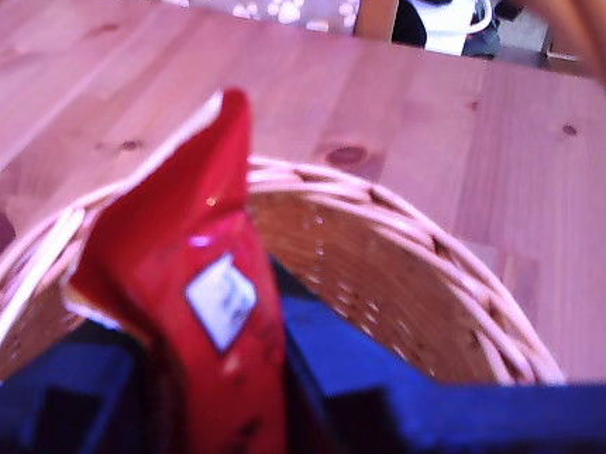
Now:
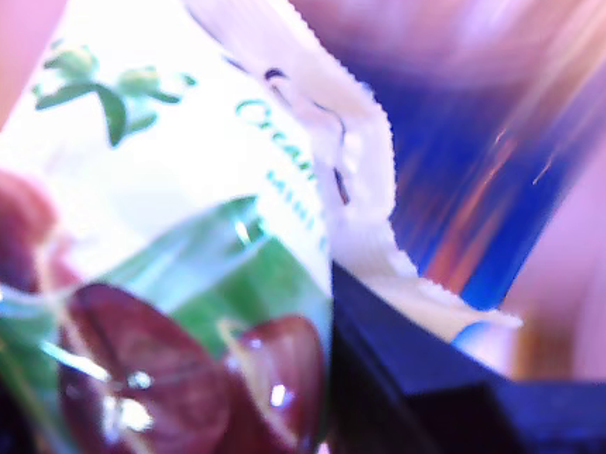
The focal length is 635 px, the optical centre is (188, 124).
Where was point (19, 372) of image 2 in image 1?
on the gripper
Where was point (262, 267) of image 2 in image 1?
moved
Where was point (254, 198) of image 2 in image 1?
moved
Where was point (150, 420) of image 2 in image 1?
moved
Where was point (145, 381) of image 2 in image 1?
moved
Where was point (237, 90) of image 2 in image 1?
moved
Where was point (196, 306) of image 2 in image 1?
moved
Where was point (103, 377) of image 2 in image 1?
moved
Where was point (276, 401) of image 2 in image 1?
moved
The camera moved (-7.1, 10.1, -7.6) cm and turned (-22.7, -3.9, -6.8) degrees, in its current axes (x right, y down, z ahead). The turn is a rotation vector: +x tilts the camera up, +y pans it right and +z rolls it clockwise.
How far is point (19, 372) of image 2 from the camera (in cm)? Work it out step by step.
In image 1: it moves with the camera, so can't triangulate
Depth by eye ≈ 7.5 cm
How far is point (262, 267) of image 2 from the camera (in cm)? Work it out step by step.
In image 1: it moved, so can't triangulate
Depth by eye ≈ 8.3 cm
